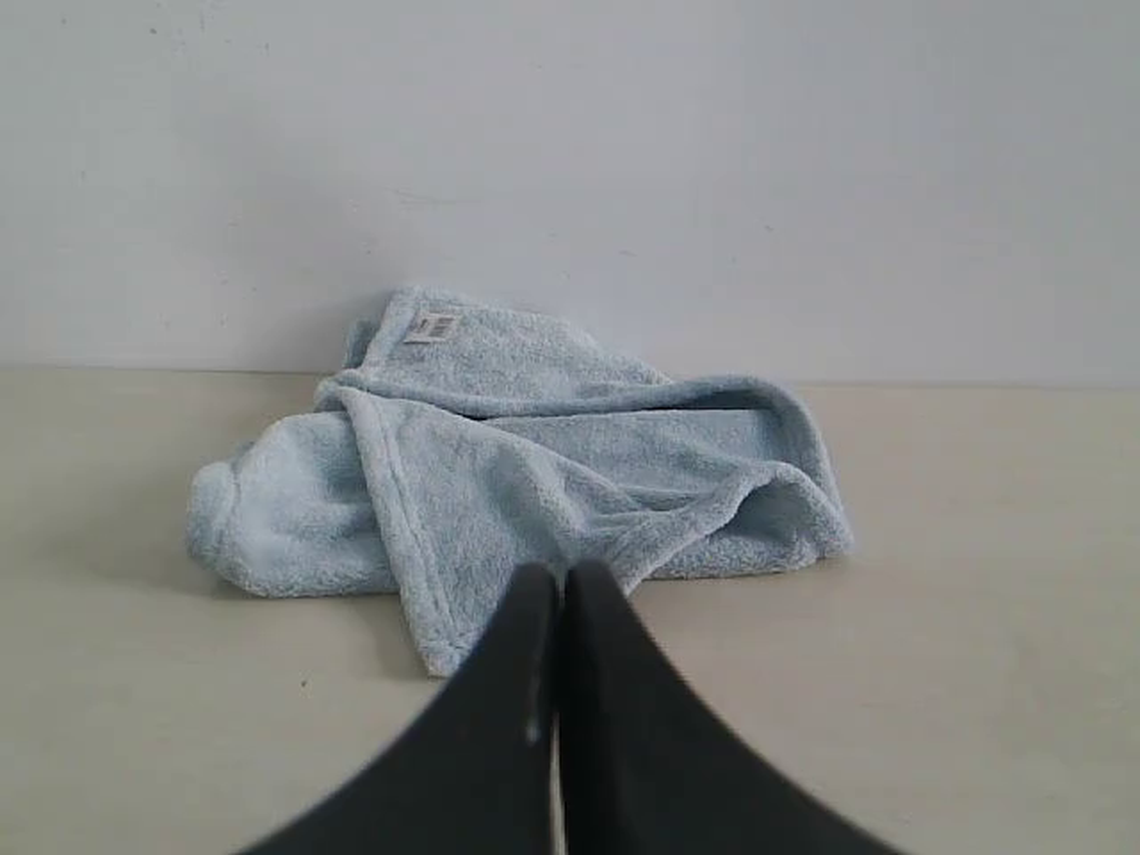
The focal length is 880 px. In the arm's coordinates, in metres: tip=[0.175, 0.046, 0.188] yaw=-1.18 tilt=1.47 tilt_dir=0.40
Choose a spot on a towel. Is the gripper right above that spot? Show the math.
Towel: pixel (537, 464)
Spot straight below the gripper: below the image
Offset right in the image ≈ -0.030 m
Offset up in the image ≈ 0.345 m
Image right, in the arm's axes = (cos(yaw), sin(yaw)) = (cos(-1.18), sin(-1.18)) = (0.381, -0.925)
Image up, in the arm's axes = (-sin(yaw), cos(yaw)) = (0.925, 0.381)
Move = offset right × image right + offset up × image up = -0.030 × (0.381, -0.925) + 0.345 × (0.925, 0.381) = (0.308, 0.159) m
Goal = tip + move = (0.175, 0.046) + (0.308, 0.159) = (0.483, 0.205) m
Distance to move = √(0.308² + 0.159²) = 0.347 m
Lined up (within 0.02 m)? 0.347 ≥ 0.02, so no
